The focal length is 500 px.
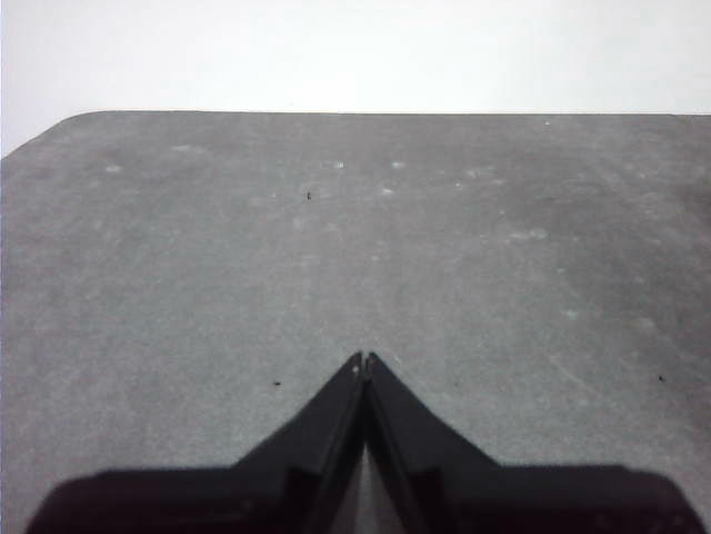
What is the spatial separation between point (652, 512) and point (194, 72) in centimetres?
75.7

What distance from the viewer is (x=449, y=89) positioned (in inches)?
28.33

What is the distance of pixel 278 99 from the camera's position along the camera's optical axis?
0.721m

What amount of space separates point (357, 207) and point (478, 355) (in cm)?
21.4

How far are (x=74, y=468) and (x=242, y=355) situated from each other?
0.100 meters

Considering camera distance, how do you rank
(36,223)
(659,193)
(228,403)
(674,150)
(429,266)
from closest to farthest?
(228,403) < (429,266) < (36,223) < (659,193) < (674,150)

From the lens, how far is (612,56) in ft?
2.300

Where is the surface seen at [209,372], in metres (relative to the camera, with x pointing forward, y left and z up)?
(0.291, 0.089, -0.060)

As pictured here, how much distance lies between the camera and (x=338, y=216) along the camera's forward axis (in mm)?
457

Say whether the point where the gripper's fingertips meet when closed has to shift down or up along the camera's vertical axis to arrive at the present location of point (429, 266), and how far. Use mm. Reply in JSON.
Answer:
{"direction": "up", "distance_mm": 28}

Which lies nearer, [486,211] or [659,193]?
[486,211]

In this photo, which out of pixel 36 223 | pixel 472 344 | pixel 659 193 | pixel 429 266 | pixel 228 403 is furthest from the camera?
pixel 659 193

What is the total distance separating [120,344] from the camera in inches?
12.19

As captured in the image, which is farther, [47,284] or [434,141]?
[434,141]

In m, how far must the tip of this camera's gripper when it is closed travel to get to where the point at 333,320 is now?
0.199

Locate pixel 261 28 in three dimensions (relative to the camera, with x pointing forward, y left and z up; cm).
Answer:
(67.1, 13.5, 31.7)

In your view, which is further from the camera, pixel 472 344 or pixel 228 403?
pixel 472 344

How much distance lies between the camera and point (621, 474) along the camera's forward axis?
0.057m

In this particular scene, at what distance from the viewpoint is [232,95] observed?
715mm

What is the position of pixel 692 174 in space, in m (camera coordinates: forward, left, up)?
(0.553, -0.359, 0.102)

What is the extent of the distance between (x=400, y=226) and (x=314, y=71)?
36.3cm

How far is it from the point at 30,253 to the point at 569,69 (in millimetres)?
684

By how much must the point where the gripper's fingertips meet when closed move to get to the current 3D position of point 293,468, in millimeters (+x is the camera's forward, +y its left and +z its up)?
(-73, 8, 3)

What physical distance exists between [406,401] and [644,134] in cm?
69.6

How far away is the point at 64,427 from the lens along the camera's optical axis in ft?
0.841

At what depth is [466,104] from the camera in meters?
0.731

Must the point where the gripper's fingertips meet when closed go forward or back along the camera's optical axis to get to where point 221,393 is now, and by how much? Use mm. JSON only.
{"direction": "forward", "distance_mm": 145}
